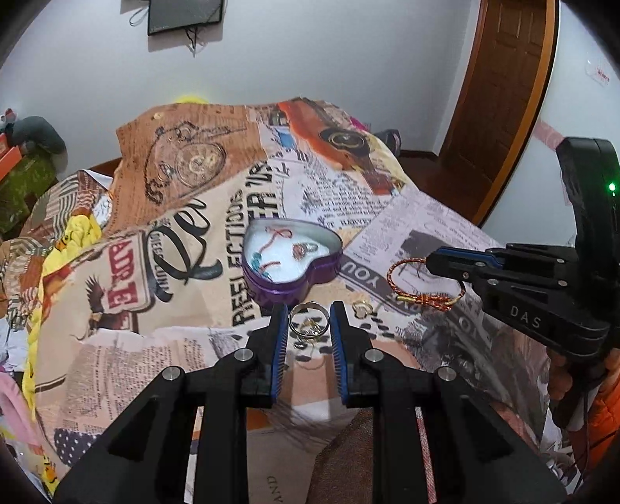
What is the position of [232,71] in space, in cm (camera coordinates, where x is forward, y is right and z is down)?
(100.3, -43.2, -100.0)

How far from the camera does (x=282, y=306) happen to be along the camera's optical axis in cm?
11.3

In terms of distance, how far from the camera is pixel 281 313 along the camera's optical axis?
107 mm

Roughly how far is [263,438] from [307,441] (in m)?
0.03

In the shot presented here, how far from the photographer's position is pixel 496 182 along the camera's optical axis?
2.992 ft

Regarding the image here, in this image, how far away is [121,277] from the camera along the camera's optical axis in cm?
21.3

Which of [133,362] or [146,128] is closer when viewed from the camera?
[133,362]

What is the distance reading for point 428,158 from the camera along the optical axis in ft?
6.60

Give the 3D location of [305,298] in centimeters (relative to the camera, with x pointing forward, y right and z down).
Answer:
(21.7, -0.4, 4.3)

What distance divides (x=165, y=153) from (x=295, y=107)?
18.12 inches

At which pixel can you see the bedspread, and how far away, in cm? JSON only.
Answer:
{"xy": [184, 294], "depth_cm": 22.3}

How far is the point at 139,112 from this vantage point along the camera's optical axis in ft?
3.05

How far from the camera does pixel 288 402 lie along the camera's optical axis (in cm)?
13.2

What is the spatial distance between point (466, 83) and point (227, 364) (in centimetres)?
232.1

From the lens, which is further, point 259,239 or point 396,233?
point 396,233

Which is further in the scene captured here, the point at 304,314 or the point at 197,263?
the point at 197,263

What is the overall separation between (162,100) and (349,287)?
1.42m

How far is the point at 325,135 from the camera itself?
66.5cm
